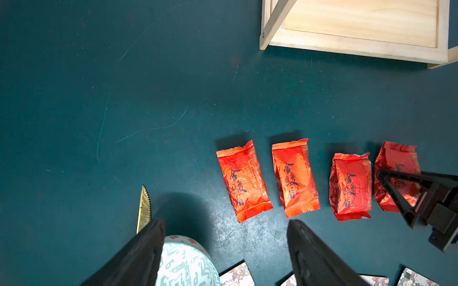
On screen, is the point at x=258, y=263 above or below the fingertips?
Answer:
below
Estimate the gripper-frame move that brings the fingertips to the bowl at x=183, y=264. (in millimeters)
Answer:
61 millimeters to the left, 164 millimeters down, 64 millimeters forward
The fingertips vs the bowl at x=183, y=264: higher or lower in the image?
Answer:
higher
